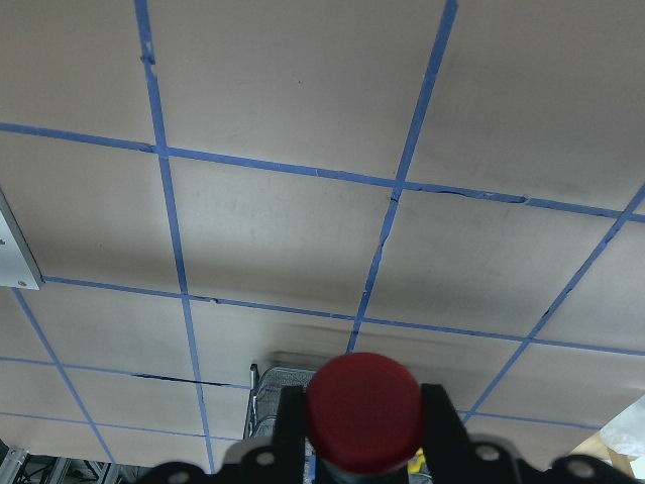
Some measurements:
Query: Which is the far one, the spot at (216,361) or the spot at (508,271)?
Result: The spot at (216,361).
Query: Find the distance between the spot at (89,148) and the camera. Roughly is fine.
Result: About 47 cm.
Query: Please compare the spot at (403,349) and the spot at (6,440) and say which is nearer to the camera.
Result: The spot at (403,349).
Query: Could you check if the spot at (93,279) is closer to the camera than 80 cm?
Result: Yes.
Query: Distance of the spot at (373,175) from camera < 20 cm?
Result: No.
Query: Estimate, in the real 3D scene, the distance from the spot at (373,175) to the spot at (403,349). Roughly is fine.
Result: About 32 cm.
